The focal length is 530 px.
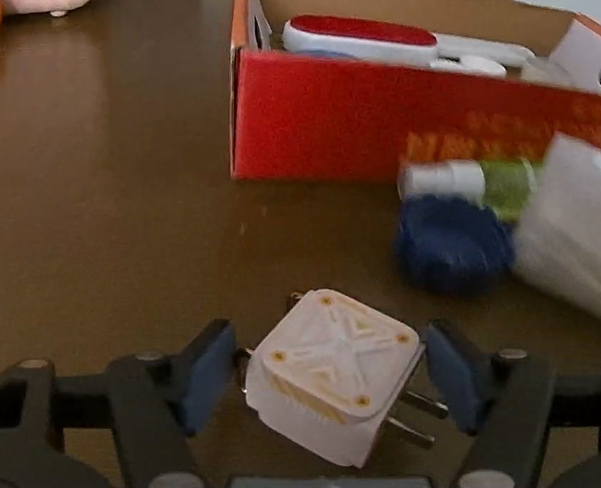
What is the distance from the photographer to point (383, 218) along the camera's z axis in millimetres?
261

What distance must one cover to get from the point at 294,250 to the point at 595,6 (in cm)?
107.3

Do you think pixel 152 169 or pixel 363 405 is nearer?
pixel 363 405

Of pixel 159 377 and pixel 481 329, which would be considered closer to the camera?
pixel 159 377

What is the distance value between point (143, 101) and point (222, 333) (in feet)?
0.81

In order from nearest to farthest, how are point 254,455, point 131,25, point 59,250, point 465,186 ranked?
point 254,455
point 59,250
point 465,186
point 131,25

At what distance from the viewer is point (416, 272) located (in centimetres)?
22.0

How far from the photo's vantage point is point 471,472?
0.06m

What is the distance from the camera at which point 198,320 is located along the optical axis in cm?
20.0

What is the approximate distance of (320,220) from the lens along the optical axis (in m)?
0.26

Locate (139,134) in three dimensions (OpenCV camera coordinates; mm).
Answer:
(-96, -63, 300)

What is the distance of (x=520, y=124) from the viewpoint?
10.18 inches

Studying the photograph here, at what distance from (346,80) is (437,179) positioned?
0.07 meters

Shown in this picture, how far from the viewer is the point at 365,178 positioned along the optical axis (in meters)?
0.28

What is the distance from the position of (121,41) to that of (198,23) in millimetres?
84

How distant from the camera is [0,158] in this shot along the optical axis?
0.877 feet

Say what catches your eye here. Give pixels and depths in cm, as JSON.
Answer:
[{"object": "white plug adapter", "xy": [332, 385], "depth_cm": 12.9}, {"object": "blue cap", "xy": [449, 243], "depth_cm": 22.0}]

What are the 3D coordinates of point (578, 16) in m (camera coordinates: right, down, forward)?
(0.269, -0.218, 0.431)
